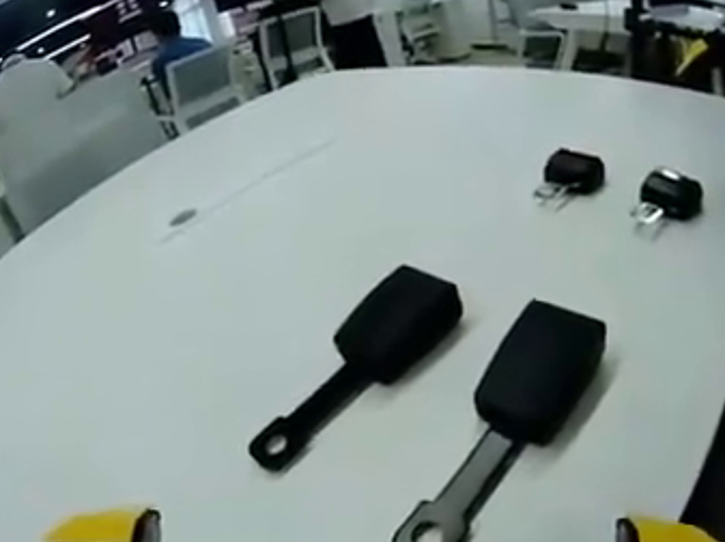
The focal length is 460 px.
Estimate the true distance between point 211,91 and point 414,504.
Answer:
It's about 2009 millimetres.
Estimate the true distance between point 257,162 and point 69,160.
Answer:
It's about 695 millimetres.
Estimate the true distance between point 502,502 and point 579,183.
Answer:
It's about 299 millimetres.
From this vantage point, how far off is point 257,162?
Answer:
655 millimetres, roughly.
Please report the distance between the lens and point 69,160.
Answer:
I'd say 980 millimetres.
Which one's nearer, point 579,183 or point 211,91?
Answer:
I'd say point 579,183.
